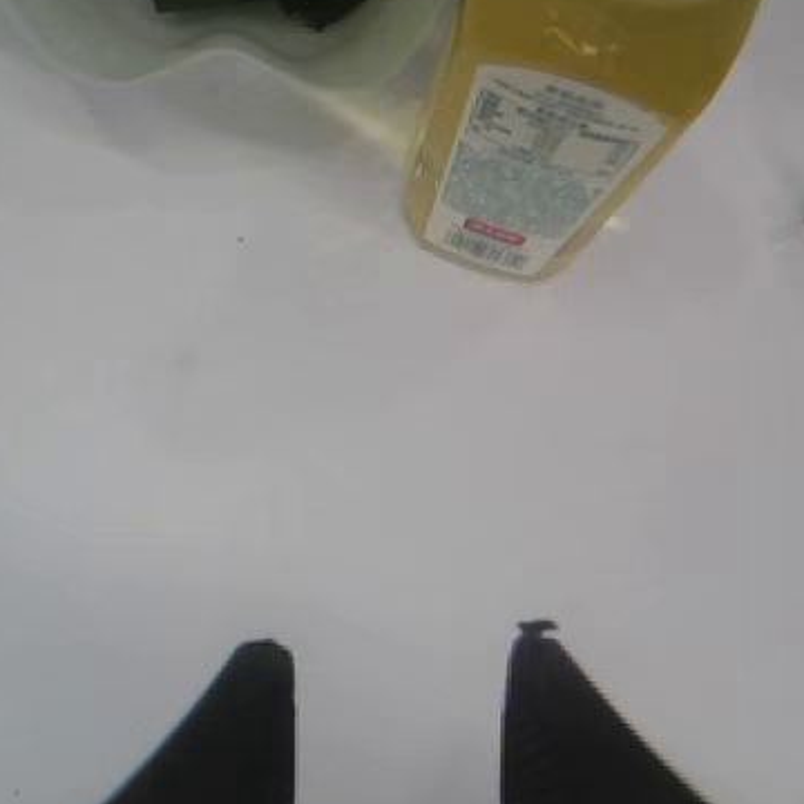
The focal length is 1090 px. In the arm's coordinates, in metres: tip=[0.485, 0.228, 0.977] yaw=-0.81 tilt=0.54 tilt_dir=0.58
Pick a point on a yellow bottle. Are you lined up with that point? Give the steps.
Yellow bottle: pixel (599, 36)
Where the gripper would land: (315, 648)
Offset right in the picture ≈ 0.047 m
Offset up in the picture ≈ 0.124 m
Picture right, in the arm's axes = (cos(yaw), sin(yaw)) = (cos(-0.81), sin(-0.81)) = (0.689, -0.724)
Picture up, in the arm's axes = (-sin(yaw), cos(yaw)) = (0.724, 0.689)
Move = offset right × picture right + offset up × picture up = 0.047 × (0.689, -0.724) + 0.124 × (0.724, 0.689) = (0.122, 0.051) m
Target = tip + move = (0.485, 0.228) + (0.122, 0.051) = (0.607, 0.279) m
Distance to move = √(0.122² + 0.051²) = 0.132 m
Lined up (within 0.02 m)? 0.132 ≥ 0.02, so no
